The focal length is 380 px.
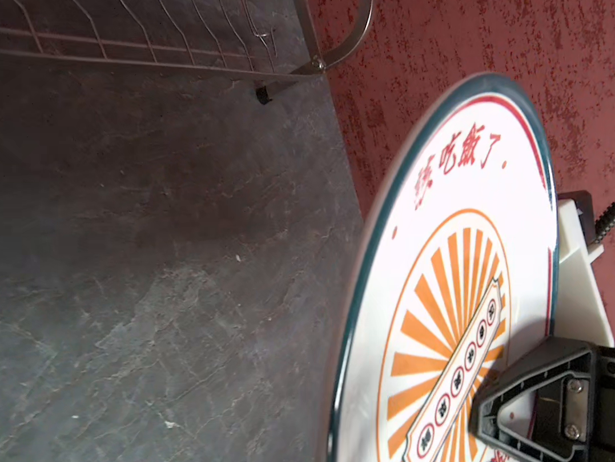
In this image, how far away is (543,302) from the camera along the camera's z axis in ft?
0.62

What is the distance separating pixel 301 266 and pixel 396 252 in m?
0.35

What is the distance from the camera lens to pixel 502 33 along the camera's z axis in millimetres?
513

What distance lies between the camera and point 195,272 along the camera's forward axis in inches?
12.90

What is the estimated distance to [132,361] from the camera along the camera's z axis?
0.27m

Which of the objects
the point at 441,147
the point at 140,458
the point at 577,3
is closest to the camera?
the point at 441,147

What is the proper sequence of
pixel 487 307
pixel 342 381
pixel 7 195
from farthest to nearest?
pixel 7 195
pixel 487 307
pixel 342 381

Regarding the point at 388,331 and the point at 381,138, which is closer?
the point at 388,331

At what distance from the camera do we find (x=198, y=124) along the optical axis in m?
0.36

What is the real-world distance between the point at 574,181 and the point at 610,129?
0.239 ft

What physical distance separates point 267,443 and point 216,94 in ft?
1.01

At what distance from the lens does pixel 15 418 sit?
0.718 ft

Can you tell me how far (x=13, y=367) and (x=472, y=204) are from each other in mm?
244

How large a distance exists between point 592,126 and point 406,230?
0.53 m

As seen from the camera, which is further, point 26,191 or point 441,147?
point 26,191

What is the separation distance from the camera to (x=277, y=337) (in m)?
0.39

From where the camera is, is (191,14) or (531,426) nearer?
(531,426)

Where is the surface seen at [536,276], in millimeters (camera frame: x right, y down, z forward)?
(117, 22, 181)

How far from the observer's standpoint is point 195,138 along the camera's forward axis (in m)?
0.36

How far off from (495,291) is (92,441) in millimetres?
244

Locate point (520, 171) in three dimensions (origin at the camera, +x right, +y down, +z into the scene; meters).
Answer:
(0.090, -0.024, 0.153)

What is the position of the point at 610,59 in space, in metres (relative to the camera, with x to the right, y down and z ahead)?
(0.384, -0.203, 0.452)

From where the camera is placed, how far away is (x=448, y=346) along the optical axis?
13.2 cm
